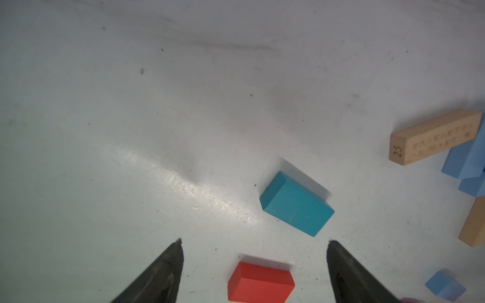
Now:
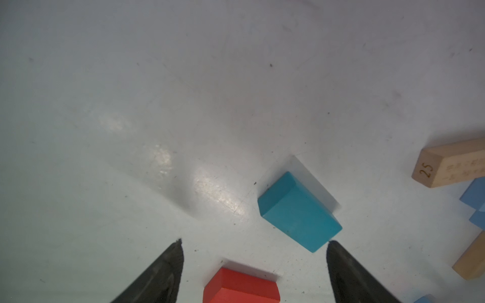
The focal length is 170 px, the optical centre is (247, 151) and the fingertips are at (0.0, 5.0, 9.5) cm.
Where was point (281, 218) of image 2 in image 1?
[280, 210]
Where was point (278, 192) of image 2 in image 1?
[274, 189]
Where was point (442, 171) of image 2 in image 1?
[409, 149]
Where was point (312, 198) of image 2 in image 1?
[303, 190]
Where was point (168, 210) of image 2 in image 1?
[190, 217]
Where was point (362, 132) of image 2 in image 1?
[334, 129]
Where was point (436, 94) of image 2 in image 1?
[388, 89]
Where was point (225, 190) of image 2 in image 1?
[232, 194]
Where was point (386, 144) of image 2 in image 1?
[358, 135]
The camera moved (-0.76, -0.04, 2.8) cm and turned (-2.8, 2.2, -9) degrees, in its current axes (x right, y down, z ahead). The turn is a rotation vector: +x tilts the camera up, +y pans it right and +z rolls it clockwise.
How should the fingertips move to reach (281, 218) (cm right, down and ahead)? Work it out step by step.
Match in image 1: (280, 210)
Lens distortion: small
Without the rotation = (280, 210) rotated by (2.8, -2.2, 9) degrees = (264, 204)
Shift in x = 264 - 281 = -17 px
Pixels from centre = 264 - 247 = 17 px
Depth = (focal length * move right - pixels from centre * move ahead) / shift = (170 * (-0.76) - 17 * 2.8) / (-17) = (-129.2 - 47.6) / (-17) = -176.8 / (-17) = 10.4 cm
Right of the camera: about 2.1 cm
Down from the camera: about 3.9 cm
Offset = (right, down, depth) - fingertips = (2.1, 3.9, 10.4) - (0.0, 5.0, 9.5) = (2.1, -1.1, 0.9) cm
Would closing now pinch that exact spot? maybe
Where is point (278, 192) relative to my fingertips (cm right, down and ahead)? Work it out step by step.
Match in image 1: (274, 189)
Lens distortion: small
Without the rotation = (274, 189) rotated by (2.8, -2.2, 9) degrees = (262, 183)
Shift in x = 262 - 278 = -16 px
Pixels from centre = 262 - 247 = 15 px
Depth = (focal length * move right - pixels from centre * move ahead) / shift = (170 * (-0.76) - 15 * 2.8) / (-16) = (-129.2 - 42) / (-16) = -171.2 / (-16) = 10.7 cm
Right of the camera: about 2.0 cm
Down from the camera: about 2.4 cm
Offset = (right, down, depth) - fingertips = (2.0, 2.4, 10.7) - (0.0, 5.0, 9.5) = (2.0, -2.6, 1.2) cm
Would closing now pinch that exact spot? no
